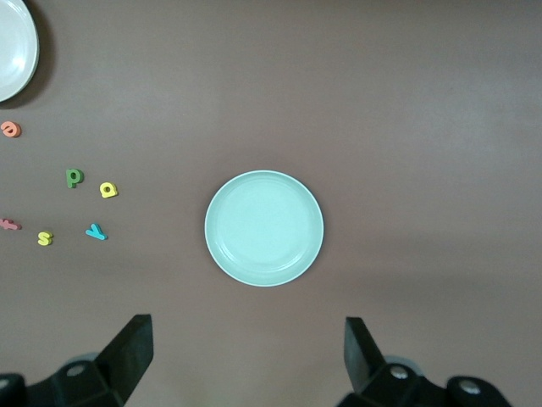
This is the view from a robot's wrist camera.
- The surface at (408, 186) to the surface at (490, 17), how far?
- 0.287 m
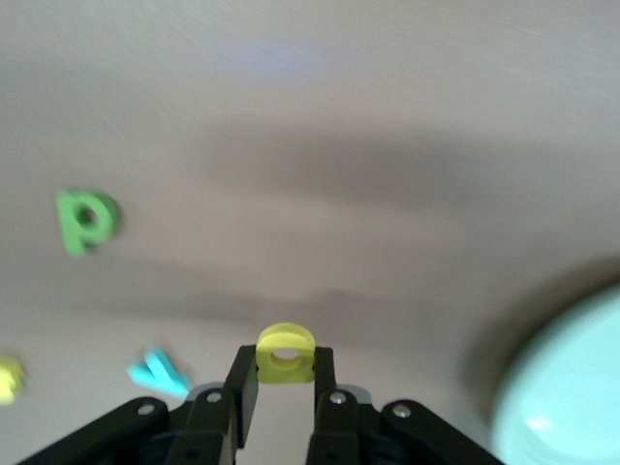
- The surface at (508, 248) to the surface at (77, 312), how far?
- 0.242 m
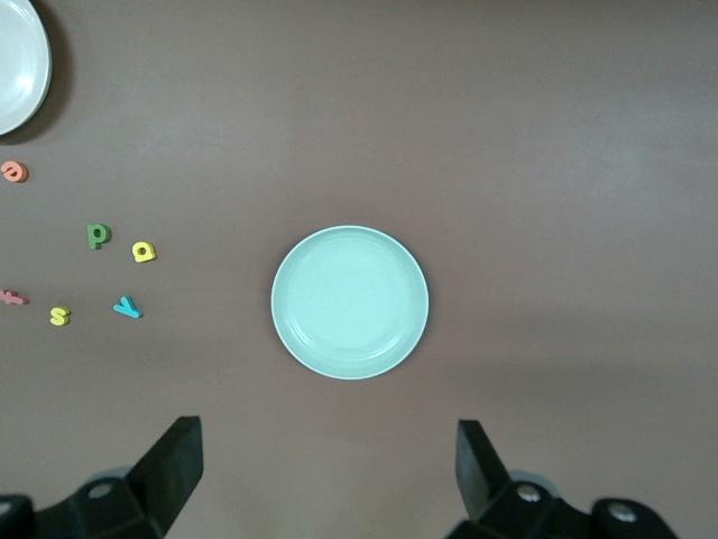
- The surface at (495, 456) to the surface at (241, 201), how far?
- 0.493 m
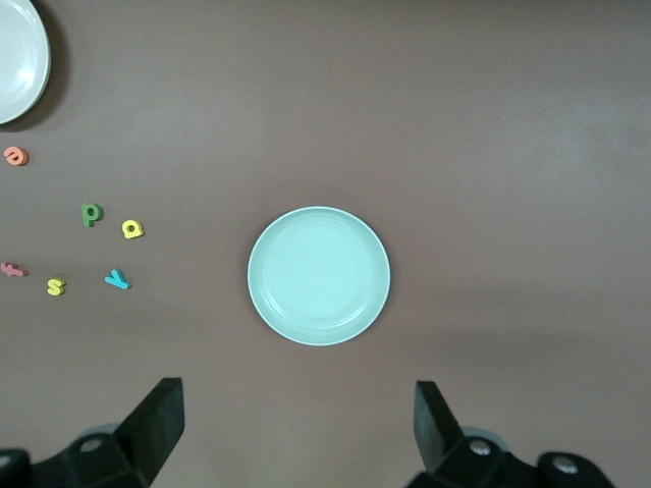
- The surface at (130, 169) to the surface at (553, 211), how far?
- 0.601 m
